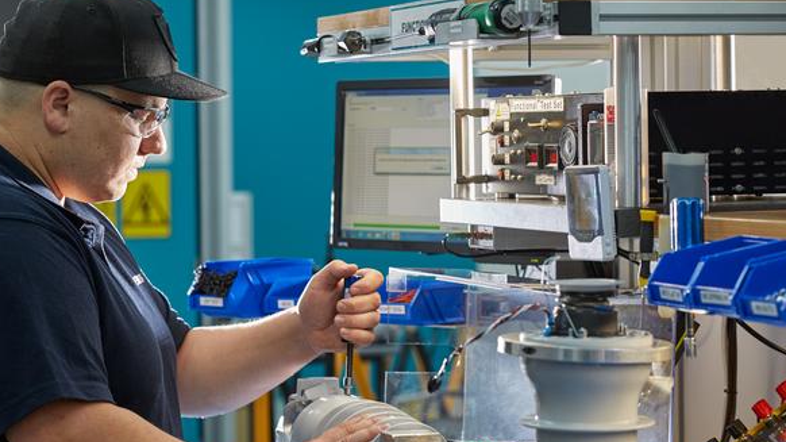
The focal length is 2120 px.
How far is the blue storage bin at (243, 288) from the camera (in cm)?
352.5
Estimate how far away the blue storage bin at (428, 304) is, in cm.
283.6
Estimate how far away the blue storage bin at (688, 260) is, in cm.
204.0
